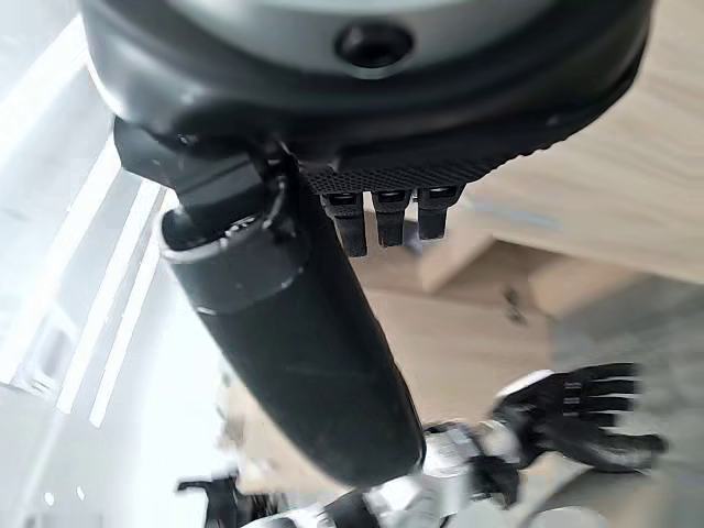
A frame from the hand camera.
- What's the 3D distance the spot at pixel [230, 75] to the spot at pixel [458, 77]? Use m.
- 0.031 m
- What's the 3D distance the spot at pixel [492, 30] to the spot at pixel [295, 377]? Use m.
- 0.065 m
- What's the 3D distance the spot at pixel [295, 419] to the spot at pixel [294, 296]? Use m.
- 0.032 m
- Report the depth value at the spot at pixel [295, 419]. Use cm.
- 7.5 cm
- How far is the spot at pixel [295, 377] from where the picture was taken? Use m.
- 0.068 m
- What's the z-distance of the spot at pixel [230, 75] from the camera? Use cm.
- 4.4 cm
